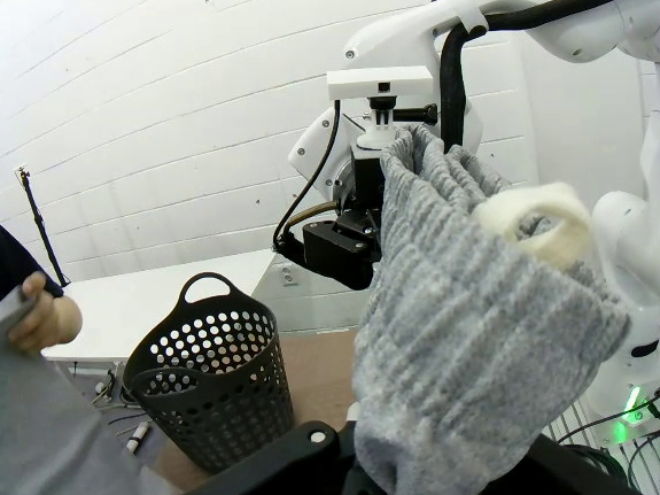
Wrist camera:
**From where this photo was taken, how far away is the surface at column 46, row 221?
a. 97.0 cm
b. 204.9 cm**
b

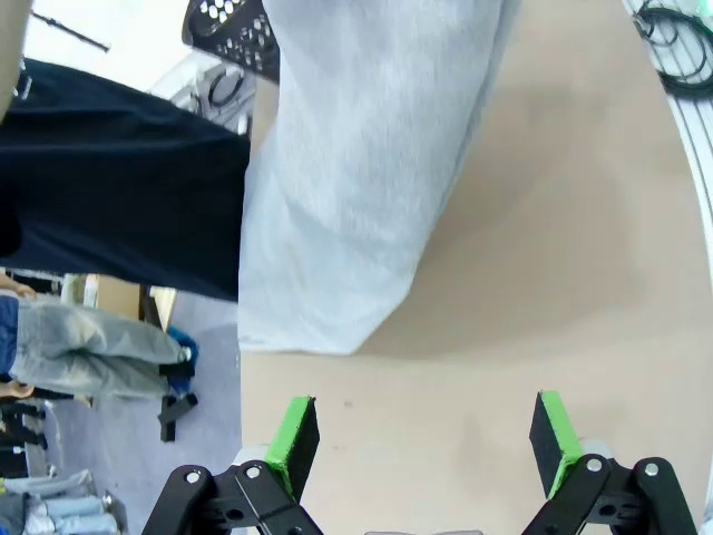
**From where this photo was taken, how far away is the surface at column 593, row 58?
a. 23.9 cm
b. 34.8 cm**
b

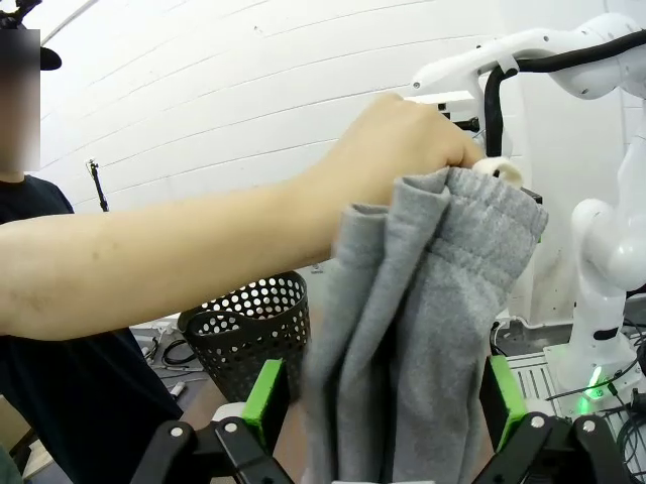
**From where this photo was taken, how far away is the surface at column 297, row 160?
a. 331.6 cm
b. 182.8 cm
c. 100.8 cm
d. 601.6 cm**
b

